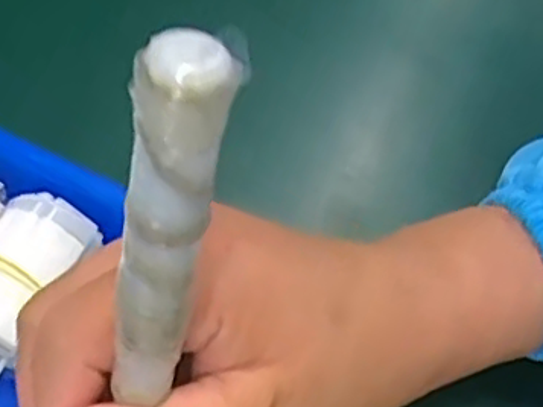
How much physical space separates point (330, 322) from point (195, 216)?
69 millimetres

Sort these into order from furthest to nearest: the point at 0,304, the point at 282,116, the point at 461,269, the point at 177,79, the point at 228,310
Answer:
the point at 282,116
the point at 0,304
the point at 461,269
the point at 228,310
the point at 177,79

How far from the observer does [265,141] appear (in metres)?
0.652

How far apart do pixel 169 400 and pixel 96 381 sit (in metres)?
0.019

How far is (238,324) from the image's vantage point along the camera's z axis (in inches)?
8.43

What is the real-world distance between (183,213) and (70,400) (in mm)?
75

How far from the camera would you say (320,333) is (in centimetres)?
22.3

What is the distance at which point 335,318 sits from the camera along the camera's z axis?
225mm

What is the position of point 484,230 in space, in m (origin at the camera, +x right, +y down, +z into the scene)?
(0.070, 0.009, 0.281)

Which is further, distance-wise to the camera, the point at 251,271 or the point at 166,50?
the point at 251,271

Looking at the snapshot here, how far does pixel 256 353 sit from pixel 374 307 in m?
0.037

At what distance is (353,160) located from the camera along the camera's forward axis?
653mm

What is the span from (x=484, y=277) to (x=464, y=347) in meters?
0.023

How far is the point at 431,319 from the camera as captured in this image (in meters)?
0.246

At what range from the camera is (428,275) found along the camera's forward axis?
25.3cm

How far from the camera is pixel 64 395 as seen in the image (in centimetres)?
21.7

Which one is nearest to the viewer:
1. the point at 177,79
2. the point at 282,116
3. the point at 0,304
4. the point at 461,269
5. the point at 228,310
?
the point at 177,79

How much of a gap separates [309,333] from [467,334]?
0.060 m

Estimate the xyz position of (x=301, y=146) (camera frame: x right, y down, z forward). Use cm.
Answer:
(2.3, -4.3, 65.0)

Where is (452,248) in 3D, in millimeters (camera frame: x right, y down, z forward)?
(57, 14, 267)

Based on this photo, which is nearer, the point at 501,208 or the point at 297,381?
the point at 297,381

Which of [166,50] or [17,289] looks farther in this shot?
[17,289]

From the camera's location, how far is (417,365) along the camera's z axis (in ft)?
0.796
